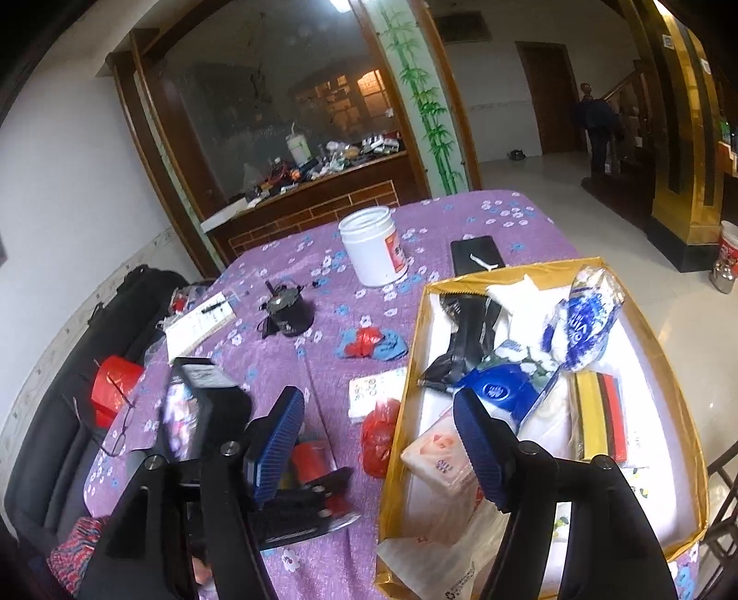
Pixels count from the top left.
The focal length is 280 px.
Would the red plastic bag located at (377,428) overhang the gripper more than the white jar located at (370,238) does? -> No.
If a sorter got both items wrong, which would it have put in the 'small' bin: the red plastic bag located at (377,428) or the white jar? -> The white jar.
